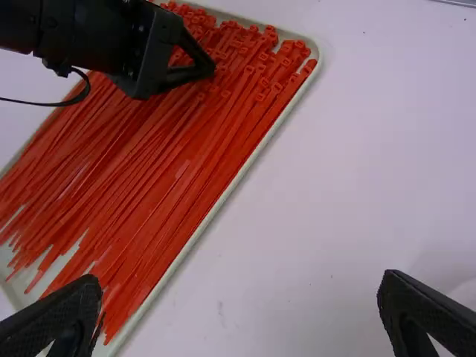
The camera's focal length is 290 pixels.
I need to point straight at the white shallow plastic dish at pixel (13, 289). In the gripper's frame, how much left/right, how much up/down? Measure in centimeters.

The gripper should go 22.6 cm left and 15.0 cm down.

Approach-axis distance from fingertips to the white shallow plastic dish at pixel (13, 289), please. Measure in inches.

Close to 5.6 in.

